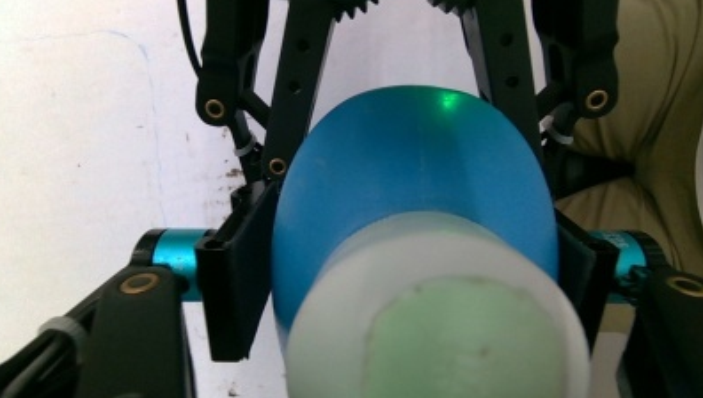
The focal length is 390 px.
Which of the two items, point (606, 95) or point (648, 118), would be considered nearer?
point (606, 95)

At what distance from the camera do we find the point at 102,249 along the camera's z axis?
1.025ft

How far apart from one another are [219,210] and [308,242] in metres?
0.258

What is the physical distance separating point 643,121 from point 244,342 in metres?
0.477

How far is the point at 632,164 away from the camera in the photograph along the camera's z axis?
0.452 meters

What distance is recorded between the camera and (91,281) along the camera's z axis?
1.034 feet

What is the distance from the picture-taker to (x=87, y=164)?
1.010 feet

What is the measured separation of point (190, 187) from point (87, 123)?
0.319ft

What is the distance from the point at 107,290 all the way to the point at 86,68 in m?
0.310

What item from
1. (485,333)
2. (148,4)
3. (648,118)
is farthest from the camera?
(648,118)

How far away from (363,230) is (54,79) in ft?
1.161

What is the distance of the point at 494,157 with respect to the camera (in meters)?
0.064

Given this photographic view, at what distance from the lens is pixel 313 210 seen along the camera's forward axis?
0.065m

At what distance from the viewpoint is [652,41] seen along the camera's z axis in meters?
0.377

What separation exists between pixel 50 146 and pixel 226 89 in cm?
28.8

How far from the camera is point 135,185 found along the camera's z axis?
307mm

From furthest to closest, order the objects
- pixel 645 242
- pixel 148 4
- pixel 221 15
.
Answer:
pixel 148 4 → pixel 221 15 → pixel 645 242

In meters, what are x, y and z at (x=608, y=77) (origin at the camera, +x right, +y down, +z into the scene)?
(0.069, -0.033, 0.102)

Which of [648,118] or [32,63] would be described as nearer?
[32,63]

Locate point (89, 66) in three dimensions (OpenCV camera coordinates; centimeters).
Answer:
(-20.6, -10.4, 30.2)

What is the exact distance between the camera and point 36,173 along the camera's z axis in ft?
1.019

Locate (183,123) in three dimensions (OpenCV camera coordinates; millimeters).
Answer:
(-131, -59, 301)
